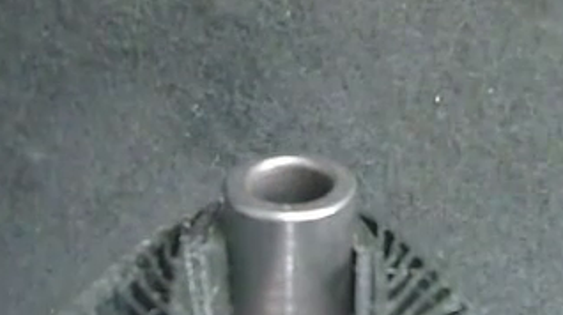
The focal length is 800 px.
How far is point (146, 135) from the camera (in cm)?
16.7
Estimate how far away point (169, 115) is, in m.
0.167
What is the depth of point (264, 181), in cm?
12.0
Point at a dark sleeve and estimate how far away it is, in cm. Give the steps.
Location: (289, 296)
Opposite edges: (229, 287), (353, 287)
Size in pixels = 353 - 229 = 124 px
Actual size ≈ 1.8 cm
Distance from the camera = focal length * actual size / size in pixels = 800 * 1.8 / 124 = 11.6 cm
